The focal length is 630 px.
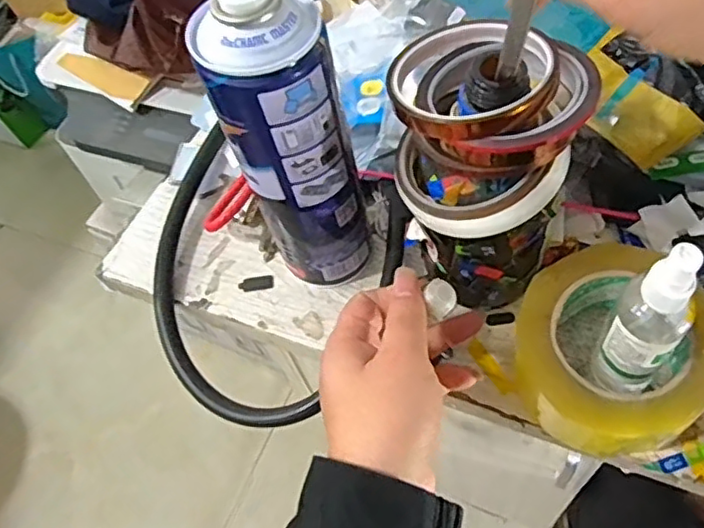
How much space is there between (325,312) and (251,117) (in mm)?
168

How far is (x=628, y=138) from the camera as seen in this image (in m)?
0.372

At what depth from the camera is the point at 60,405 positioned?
1259 mm

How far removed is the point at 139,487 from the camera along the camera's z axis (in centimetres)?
120.1

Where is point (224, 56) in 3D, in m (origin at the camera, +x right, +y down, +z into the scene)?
(-0.055, -0.093, 0.289)

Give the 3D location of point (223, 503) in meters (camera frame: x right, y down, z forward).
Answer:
(-0.232, 0.449, 1.244)

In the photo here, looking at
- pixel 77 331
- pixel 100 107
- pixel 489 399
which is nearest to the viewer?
pixel 489 399

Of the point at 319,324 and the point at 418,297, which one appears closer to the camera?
the point at 418,297

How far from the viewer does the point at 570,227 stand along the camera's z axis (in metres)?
0.431

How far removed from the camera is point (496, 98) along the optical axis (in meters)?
0.291

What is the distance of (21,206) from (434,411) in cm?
149.3

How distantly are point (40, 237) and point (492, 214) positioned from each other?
1415 mm

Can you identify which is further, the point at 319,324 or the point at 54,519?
the point at 54,519

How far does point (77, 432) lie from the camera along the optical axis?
4.045 ft

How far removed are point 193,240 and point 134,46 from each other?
1.172 ft

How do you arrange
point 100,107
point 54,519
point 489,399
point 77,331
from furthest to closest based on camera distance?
point 77,331, point 54,519, point 100,107, point 489,399

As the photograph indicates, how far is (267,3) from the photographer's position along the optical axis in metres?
0.285

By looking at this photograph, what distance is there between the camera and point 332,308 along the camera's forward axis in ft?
1.450

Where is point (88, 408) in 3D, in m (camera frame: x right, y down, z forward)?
(-0.481, 0.268, 1.262)

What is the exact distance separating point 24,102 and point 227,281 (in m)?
1.291

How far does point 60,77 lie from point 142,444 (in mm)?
707

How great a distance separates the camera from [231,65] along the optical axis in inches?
11.38

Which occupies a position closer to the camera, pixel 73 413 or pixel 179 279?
pixel 179 279
